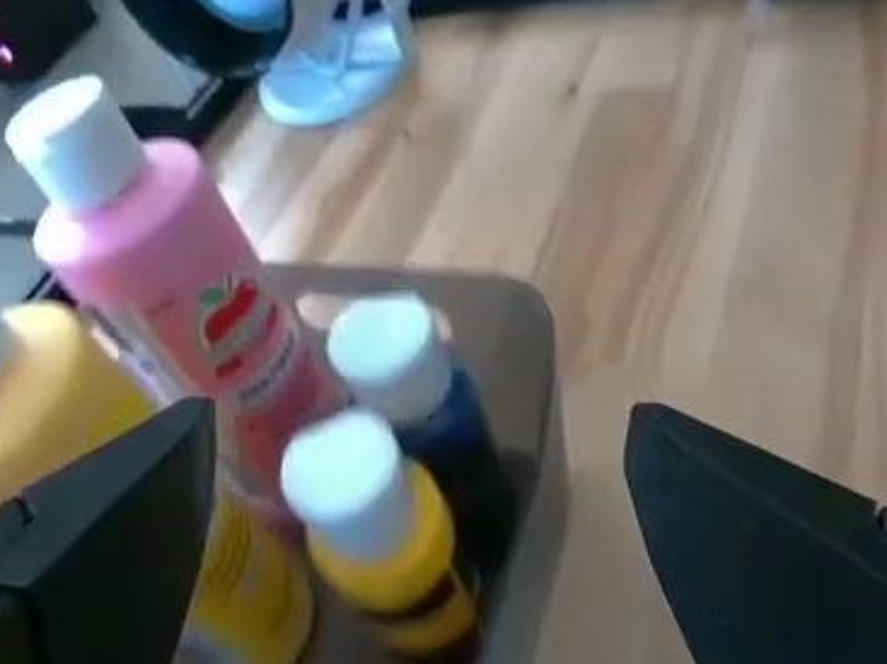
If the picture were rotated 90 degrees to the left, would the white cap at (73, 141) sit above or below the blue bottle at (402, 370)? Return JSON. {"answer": "below"}
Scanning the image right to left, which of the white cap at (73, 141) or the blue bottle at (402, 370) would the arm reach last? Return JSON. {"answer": "the white cap"}
